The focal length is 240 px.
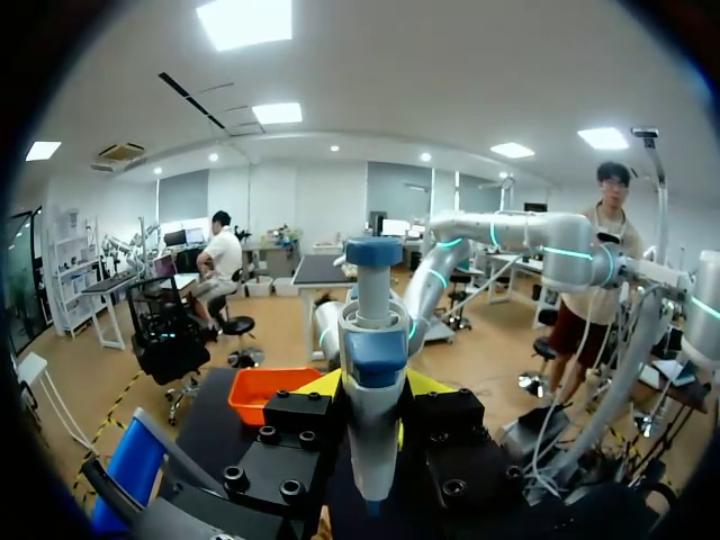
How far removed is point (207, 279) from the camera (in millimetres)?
2089

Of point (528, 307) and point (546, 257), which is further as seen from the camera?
point (528, 307)

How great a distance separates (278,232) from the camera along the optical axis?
3826 mm

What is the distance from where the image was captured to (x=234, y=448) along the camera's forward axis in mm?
397

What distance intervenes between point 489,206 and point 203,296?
21.477 feet

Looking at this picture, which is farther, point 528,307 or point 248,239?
point 248,239

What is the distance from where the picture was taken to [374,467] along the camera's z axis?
0.308 feet

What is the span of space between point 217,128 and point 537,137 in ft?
14.94

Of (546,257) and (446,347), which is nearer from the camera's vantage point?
(546,257)

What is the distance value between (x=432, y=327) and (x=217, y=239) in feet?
8.20

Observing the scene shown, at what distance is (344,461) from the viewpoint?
16.60 inches

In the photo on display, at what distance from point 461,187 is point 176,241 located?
7200 mm

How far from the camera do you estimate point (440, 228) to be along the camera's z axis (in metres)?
0.70

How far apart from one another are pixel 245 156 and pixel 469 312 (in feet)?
15.95

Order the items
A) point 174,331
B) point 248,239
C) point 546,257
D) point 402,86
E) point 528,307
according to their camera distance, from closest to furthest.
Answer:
1. point 546,257
2. point 174,331
3. point 402,86
4. point 528,307
5. point 248,239

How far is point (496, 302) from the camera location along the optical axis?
363.0cm

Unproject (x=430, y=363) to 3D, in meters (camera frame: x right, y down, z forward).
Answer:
(0.531, 0.750, 2.045)

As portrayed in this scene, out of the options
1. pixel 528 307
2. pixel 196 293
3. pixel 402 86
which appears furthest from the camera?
pixel 528 307

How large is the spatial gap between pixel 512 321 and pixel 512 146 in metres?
2.79

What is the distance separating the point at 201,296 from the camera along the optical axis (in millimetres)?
2030

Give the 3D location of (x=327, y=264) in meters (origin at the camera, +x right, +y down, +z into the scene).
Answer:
(-0.447, -0.169, 2.399)

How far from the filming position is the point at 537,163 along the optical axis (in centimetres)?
353.9

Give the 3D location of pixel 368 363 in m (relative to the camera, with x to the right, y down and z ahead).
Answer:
(-0.001, 0.026, 0.072)
